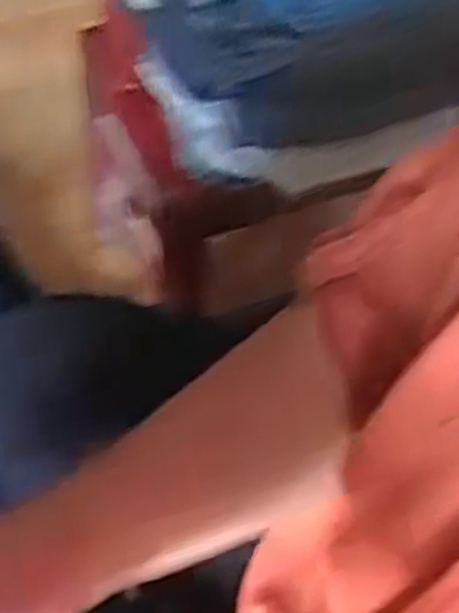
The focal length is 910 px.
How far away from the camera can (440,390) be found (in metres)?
0.33

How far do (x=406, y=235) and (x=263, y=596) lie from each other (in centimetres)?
23.8

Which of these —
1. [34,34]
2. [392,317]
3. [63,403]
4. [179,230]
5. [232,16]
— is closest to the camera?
[392,317]

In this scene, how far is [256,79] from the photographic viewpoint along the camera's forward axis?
0.85 m

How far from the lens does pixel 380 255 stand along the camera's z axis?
43.0 centimetres

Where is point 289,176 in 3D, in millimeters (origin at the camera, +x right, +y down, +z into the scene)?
(57, -126, 952)

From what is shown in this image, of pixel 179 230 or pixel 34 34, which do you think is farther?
pixel 34 34

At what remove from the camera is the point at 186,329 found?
0.66 meters

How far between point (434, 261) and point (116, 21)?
2.365ft

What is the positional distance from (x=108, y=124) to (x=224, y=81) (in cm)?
34.0

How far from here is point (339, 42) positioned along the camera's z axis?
0.88 meters

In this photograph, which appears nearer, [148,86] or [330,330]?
[330,330]

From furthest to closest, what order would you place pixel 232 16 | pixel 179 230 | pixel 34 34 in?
1. pixel 34 34
2. pixel 179 230
3. pixel 232 16

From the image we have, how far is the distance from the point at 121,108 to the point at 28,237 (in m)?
0.39

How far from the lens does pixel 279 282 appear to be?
121.4cm

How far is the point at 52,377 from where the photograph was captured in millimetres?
612

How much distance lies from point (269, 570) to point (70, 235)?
933 mm

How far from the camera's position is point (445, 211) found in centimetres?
40.8

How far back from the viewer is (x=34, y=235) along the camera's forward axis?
53.84 inches

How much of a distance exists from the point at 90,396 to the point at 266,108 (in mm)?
369

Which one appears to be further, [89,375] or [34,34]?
[34,34]

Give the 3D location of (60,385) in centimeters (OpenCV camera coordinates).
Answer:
(-11.5, 5.3, 61.4)

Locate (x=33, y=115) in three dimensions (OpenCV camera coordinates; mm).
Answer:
(-277, -265, 1318)
